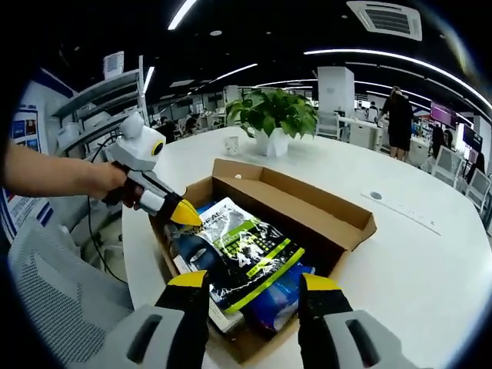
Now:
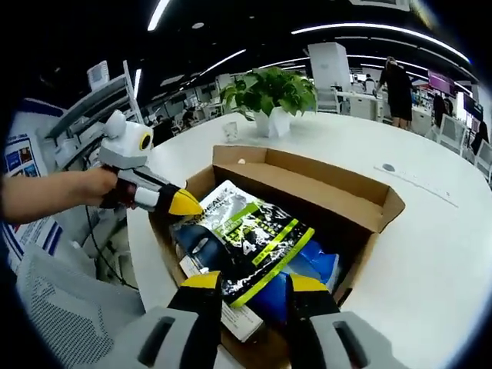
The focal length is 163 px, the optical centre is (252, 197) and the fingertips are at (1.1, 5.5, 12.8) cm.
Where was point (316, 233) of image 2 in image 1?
[305, 252]
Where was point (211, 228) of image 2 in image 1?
[209, 240]
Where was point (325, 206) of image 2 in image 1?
[310, 226]
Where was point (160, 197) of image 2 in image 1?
[164, 203]
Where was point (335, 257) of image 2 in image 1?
[311, 270]
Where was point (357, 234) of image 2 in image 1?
[333, 252]
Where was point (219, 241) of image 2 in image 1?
[216, 253]
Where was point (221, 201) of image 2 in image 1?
[220, 215]
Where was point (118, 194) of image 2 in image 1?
[125, 193]
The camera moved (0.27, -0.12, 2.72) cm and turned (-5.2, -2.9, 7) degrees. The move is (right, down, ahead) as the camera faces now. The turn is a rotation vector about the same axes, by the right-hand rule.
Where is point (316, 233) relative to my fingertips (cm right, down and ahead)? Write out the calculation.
Same point in image 1: (305, 252)
Lens distortion: small
With the camera's turn undone = (305, 252) rotated by (5.2, 2.9, -7) degrees = (318, 230)
Disparity in y = 230 - 233 = -3 px, too small to triangulate
Depth by eye ≈ 17.9 cm
Right of the camera ≈ 7.5 cm
Down from the camera ≈ 4.2 cm
From the fingertips = (right, down, depth) - fingertips = (7.5, 4.2, 17.9) - (1.1, 5.5, 12.8) = (6.4, -1.3, 5.1) cm
Would closing now pinch that exact spot? no
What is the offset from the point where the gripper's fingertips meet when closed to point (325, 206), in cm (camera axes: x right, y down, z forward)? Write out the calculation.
Same point in image 1: (310, 226)
Lens distortion: small
With the camera's turn undone = (310, 226) rotated by (5.2, 2.9, -7) degrees = (321, 204)
Disparity in x = 321 - 325 = -4 px, too small to triangulate
Depth by eye ≈ 16.0 cm
Right of the camera ≈ 7.7 cm
Down from the camera ≈ 0.9 cm
From the fingertips = (right, down, depth) - fingertips = (7.7, 0.9, 16.0) - (1.1, 5.5, 12.8) = (6.6, -4.6, 3.2) cm
Would closing now pinch that exact spot? no
